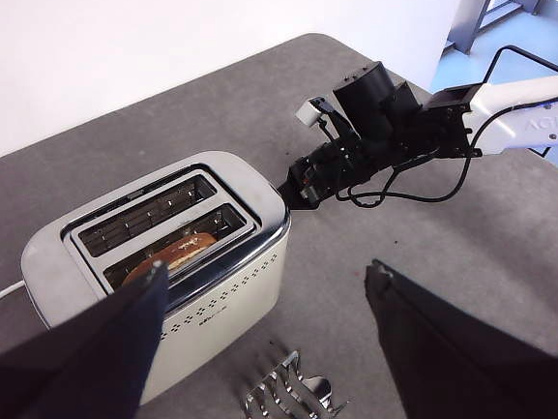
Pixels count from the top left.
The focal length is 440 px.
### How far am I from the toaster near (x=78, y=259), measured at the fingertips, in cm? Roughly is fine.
33 cm

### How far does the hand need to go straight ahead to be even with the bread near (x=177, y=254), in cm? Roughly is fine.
26 cm

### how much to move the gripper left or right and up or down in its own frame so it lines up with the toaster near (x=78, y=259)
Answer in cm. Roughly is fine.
Left 18 cm, down 14 cm

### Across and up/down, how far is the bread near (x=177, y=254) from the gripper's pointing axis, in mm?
Left 90 mm, down 139 mm

